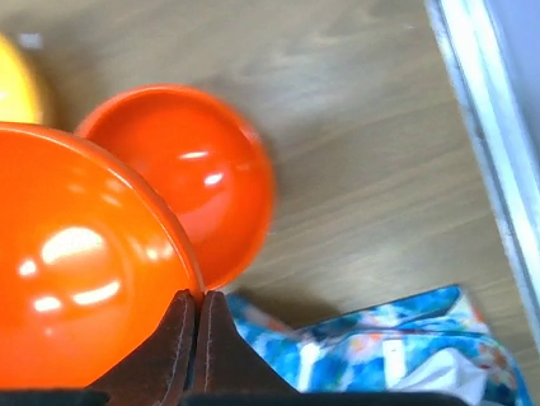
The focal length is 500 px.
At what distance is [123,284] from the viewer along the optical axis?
0.555ft

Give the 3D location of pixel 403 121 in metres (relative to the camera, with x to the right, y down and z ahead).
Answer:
(0.076, -0.046, 0.297)

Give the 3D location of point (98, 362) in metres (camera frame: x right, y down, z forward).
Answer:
(-0.061, 0.056, 0.168)

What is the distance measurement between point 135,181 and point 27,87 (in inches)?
6.35

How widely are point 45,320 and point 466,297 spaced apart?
0.767 feet

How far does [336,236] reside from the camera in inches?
12.18

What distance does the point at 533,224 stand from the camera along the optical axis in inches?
12.85

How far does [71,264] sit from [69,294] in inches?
0.46

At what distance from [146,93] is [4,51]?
8.4 centimetres

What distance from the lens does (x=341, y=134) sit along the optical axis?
0.30 m

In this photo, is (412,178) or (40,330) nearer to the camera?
(40,330)

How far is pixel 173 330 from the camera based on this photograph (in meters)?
0.11

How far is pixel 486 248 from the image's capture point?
303 mm

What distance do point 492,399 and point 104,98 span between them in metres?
0.30

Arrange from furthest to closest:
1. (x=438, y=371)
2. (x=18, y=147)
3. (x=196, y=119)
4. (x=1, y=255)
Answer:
1. (x=438, y=371)
2. (x=196, y=119)
3. (x=1, y=255)
4. (x=18, y=147)

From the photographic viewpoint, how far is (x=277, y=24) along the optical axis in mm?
295

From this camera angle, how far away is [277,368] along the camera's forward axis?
27.0cm

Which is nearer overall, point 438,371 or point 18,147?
point 18,147

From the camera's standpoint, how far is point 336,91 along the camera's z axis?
29.8 cm

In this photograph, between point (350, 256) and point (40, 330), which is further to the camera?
point (350, 256)

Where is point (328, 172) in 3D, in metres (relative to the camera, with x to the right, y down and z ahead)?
(0.034, -0.018, 0.304)

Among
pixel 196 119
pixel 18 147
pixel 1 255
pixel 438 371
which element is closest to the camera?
pixel 18 147

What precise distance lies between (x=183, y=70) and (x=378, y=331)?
0.20 m
